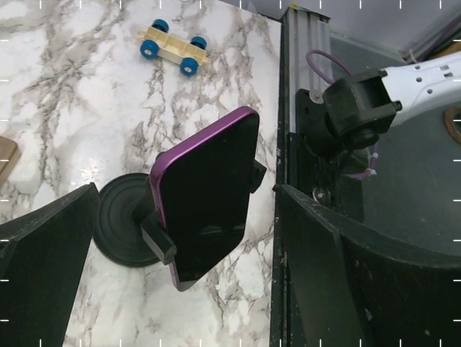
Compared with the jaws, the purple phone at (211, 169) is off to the right.
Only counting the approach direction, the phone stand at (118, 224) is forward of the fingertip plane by 9.3 centimetres.
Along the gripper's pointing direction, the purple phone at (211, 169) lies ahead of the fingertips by 2.1 centimetres.
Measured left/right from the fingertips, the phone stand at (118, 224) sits 8.8 centimetres left.
